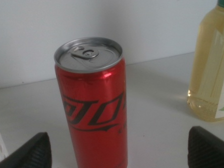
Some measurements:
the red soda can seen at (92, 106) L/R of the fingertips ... Left
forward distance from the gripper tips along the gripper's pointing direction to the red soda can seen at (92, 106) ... 5cm
